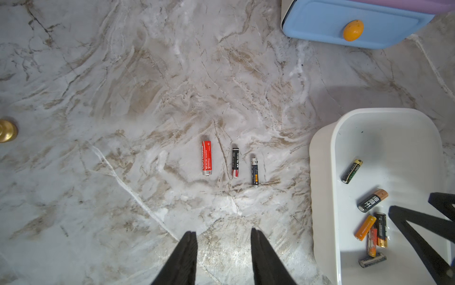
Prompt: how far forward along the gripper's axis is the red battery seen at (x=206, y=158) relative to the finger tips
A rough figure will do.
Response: 6 inches

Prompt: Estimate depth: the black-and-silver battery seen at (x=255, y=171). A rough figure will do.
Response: 10 inches

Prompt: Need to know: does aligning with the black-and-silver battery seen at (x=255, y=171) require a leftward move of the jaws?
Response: no

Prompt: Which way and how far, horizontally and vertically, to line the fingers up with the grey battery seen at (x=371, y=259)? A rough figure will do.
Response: 9 inches to the right, then 7 inches down

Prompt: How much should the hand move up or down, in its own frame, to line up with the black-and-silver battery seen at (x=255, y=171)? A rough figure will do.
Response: 2 inches down

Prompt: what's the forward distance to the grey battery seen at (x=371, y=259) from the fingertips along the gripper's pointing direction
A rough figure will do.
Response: 4 inches

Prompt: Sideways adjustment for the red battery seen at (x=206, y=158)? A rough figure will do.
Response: 1 inch to the left

